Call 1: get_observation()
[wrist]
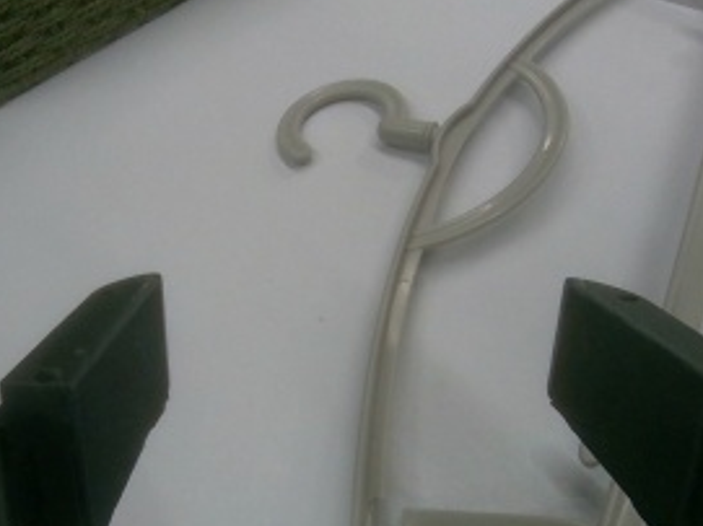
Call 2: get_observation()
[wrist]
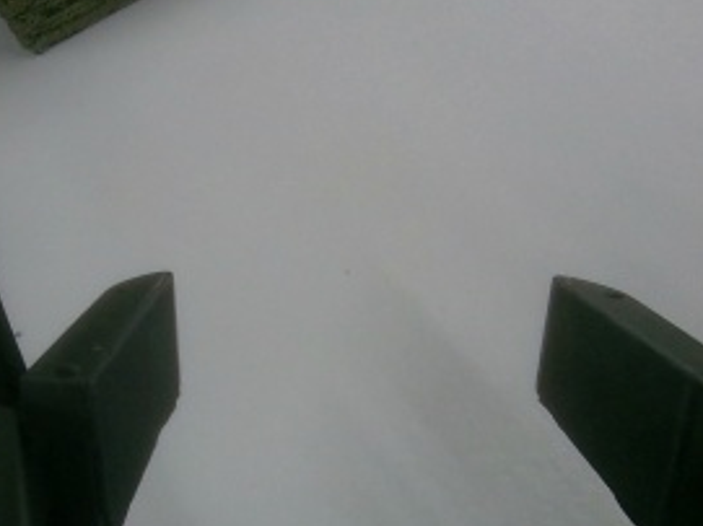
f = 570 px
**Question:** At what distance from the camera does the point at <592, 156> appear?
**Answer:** 243 mm or so.

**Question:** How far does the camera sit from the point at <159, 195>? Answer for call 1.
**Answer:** I'd estimate 272 mm.

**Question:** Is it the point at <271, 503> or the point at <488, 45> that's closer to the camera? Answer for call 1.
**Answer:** the point at <271, 503>

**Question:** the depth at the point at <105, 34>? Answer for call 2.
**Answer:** 349 mm from the camera.

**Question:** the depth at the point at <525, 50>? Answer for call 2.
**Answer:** Roughly 284 mm.

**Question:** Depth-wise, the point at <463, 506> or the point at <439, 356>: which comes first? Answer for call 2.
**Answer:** The point at <463, 506>, I think.

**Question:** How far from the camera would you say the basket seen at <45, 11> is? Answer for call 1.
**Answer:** About 327 mm.

